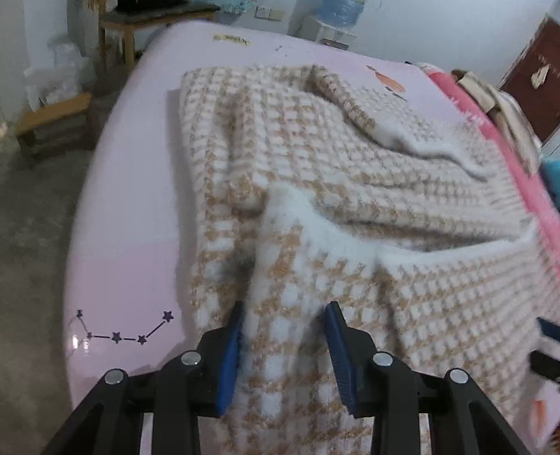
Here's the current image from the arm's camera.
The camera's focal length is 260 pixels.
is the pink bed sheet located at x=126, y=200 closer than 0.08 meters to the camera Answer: No
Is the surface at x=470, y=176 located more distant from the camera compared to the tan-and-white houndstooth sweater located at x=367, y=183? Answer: Yes
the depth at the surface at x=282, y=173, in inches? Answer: Approximately 4.9 inches
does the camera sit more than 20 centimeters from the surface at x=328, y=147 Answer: No
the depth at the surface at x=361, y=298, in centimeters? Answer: Approximately 12.1 centimeters
